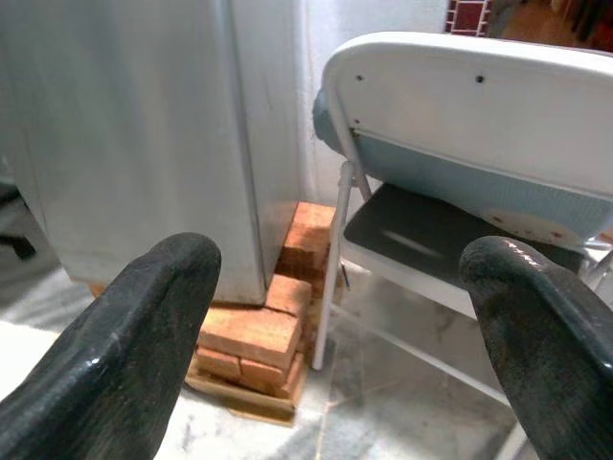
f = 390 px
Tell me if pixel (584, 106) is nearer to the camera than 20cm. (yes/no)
no

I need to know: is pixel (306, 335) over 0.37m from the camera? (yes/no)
yes

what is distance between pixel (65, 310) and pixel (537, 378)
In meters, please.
1.239

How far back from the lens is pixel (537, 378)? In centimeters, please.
7.2

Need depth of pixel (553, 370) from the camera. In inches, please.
2.7

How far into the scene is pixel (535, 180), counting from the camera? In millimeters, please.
446

